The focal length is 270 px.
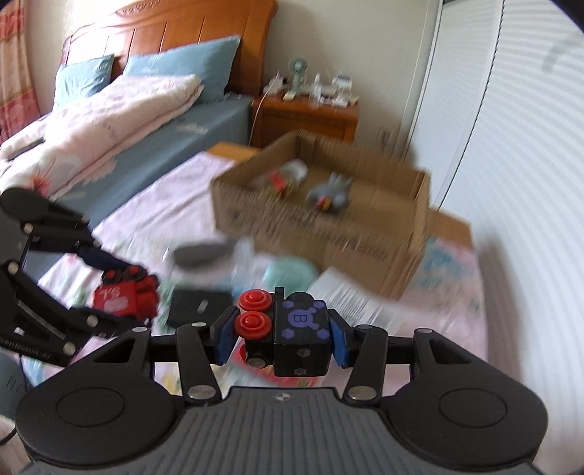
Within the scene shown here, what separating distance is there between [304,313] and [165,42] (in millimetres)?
1691

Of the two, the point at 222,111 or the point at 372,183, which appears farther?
the point at 222,111

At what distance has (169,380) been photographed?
0.701ft

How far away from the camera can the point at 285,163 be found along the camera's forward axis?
472 millimetres

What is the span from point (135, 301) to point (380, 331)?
0.503 feet

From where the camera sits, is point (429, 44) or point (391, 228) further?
point (429, 44)

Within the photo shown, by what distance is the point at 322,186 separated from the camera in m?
0.357

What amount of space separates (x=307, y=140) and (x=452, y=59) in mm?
885

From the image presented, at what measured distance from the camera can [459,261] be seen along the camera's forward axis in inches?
13.83

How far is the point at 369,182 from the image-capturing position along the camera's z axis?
0.465m

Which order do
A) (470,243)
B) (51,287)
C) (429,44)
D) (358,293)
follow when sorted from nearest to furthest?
(358,293)
(51,287)
(470,243)
(429,44)

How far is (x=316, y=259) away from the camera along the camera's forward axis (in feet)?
0.994

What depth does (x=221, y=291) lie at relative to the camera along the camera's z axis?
0.283 meters

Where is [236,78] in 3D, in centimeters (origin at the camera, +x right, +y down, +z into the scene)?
(-23.5, -87.4, 117.7)

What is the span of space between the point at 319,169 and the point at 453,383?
0.477 meters

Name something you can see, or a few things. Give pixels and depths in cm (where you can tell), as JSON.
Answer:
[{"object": "cardboard box", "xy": [321, 216]}, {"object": "black flat case", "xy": [199, 307], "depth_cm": 26.5}, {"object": "red train", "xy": [126, 296], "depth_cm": 16.5}]

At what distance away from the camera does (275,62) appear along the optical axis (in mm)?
1241

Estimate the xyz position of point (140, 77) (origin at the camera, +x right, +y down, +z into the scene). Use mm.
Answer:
(-704, -858, 1013)
